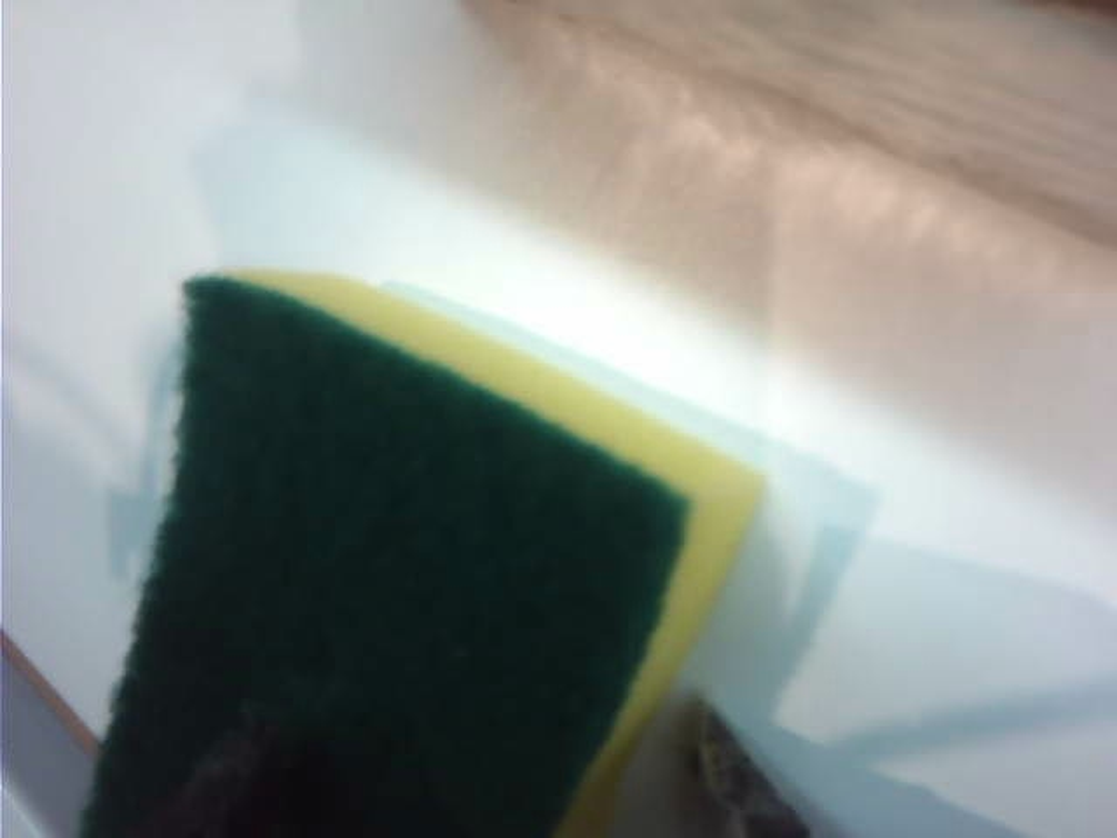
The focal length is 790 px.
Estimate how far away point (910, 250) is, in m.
0.086
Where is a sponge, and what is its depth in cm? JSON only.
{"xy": [440, 566], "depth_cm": 9.0}
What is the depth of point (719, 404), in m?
0.098
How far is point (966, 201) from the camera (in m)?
0.082
